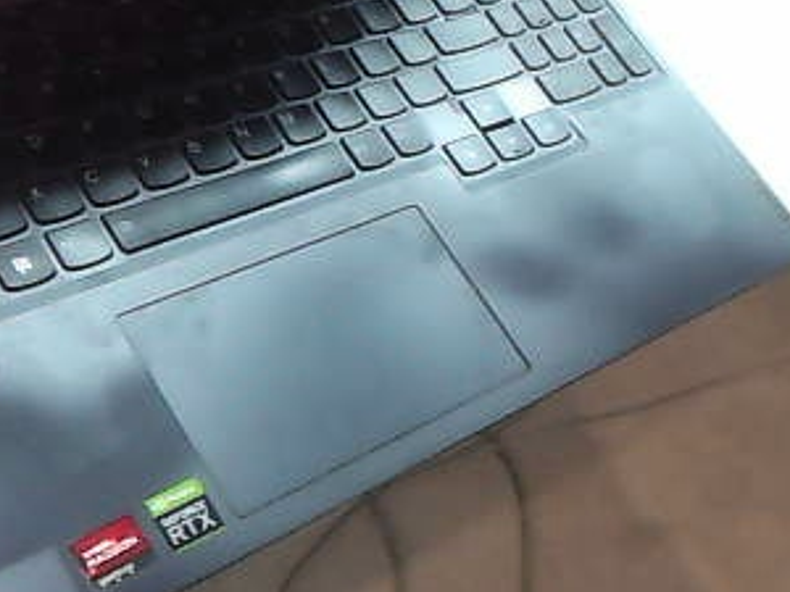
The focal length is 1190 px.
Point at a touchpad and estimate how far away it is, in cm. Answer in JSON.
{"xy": [319, 351], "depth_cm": 39.2}
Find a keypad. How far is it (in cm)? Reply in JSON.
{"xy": [164, 88], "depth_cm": 42.4}
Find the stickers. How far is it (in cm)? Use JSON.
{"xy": [104, 553], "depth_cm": 33.5}
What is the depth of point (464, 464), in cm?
127.9
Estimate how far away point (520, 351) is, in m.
0.423
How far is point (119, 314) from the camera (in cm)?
37.2
